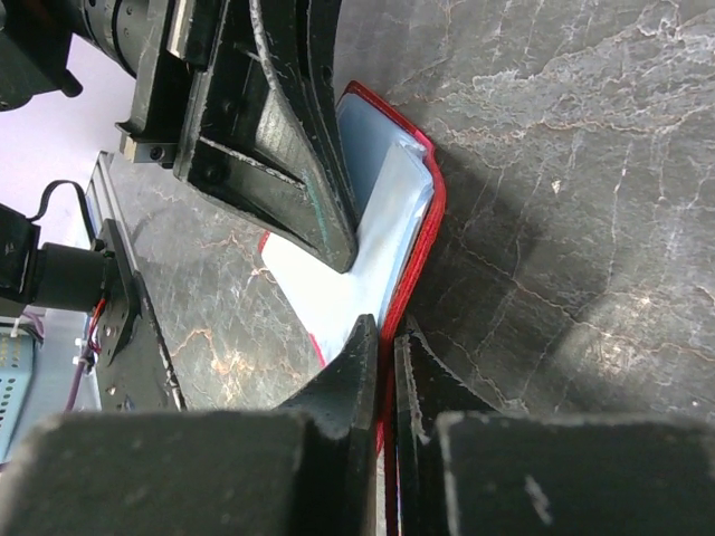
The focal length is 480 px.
What's the straight distance from point column 406, row 105 over to point column 86, row 388? (in inches) Tell me briefly.
Answer: Approximately 18.5 inches.
Which is nearer to us in this shot, point column 421, row 293 or point column 86, row 388? Tell me briefly.
Answer: That would be point column 421, row 293.
From the camera's point of view, is point column 591, row 174 or point column 406, row 105 farther away? Tell me briefly.
Answer: The more distant is point column 406, row 105.
Point column 493, row 182 further away than point column 417, row 69? Answer yes or no.
Answer: No
